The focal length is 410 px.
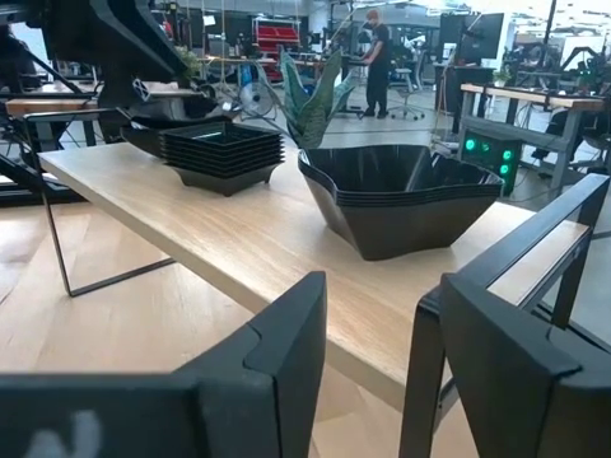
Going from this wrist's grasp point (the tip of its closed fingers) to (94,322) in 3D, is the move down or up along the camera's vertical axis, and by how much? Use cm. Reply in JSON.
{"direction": "down", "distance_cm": 6.3}

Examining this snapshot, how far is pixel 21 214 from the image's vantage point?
0.610m

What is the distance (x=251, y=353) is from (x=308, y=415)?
29 millimetres

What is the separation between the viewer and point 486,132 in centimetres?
316.7

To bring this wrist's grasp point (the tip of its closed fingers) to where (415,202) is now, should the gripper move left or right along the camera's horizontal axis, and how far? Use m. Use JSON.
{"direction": "right", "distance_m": 0.034}

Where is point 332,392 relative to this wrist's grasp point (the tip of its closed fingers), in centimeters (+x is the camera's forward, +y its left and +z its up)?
(19.7, -0.1, -10.3)

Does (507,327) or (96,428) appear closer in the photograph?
(96,428)

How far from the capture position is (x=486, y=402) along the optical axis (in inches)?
2.97

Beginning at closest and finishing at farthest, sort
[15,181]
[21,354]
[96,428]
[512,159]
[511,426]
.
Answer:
[96,428], [511,426], [21,354], [15,181], [512,159]

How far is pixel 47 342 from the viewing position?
353 mm

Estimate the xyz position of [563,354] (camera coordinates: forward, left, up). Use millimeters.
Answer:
(61, -41, -20)

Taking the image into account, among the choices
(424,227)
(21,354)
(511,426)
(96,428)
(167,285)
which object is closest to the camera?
(96,428)

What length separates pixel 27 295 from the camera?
1.344 feet

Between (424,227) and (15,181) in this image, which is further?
(15,181)

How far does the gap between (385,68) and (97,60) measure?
14.473 feet

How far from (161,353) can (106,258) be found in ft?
0.602

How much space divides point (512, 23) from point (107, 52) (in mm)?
3649

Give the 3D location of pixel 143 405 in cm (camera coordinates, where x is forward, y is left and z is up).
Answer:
(3.5, 1.3, -1.5)

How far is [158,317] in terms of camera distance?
1.259 ft

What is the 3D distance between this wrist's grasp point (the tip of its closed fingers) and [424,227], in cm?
10.7

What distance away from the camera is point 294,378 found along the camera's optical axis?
0.070 metres

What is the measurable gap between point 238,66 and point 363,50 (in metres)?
1.369

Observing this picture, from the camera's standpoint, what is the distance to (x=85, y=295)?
41.3 cm

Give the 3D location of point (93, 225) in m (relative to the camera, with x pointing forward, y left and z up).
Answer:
(0.554, 0.271, 0.004)

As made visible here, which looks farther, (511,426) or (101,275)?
(101,275)

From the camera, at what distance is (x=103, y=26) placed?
1.049 ft

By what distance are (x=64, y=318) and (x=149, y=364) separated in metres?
0.106
